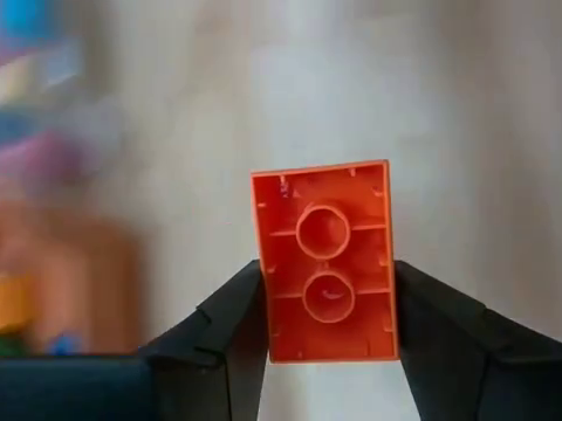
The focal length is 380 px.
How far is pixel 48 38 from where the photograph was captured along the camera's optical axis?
0.227m

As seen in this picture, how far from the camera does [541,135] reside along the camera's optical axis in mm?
162

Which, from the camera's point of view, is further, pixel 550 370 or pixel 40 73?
pixel 40 73

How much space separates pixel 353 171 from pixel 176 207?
15.7 centimetres

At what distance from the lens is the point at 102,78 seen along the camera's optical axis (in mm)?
253

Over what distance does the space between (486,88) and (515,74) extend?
13 mm

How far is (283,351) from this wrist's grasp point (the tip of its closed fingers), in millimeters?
25

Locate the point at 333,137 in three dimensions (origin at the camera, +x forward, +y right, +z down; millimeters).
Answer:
(195, 27, -38)

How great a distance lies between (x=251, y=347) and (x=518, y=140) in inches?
6.09

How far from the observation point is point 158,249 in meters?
0.228

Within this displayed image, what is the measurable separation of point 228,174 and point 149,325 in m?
0.102

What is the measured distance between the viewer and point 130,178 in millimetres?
240

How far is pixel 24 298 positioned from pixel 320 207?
24.5 cm

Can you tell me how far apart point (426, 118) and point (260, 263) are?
0.127 m

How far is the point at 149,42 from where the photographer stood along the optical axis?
0.793ft

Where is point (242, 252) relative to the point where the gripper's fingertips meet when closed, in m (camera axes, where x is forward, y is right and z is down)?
(0.100, -0.034, 0.003)

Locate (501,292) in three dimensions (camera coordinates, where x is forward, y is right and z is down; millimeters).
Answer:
(163, 97, 36)

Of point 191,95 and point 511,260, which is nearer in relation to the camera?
point 511,260

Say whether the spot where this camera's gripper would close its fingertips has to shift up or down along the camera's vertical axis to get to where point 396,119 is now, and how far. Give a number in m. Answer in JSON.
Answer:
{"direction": "up", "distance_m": 0.064}

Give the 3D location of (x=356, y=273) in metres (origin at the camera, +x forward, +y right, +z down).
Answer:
(0.091, 0.018, 0.015)

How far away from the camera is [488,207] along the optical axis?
0.550 feet

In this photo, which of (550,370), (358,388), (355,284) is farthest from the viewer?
(358,388)

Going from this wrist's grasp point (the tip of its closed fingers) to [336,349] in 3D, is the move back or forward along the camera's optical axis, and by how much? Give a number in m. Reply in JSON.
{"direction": "back", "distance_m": 0.017}

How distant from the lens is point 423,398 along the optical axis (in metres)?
0.080

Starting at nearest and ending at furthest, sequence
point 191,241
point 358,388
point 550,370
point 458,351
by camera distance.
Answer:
1. point 550,370
2. point 458,351
3. point 358,388
4. point 191,241

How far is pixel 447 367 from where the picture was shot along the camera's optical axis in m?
0.069

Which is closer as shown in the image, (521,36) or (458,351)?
(458,351)
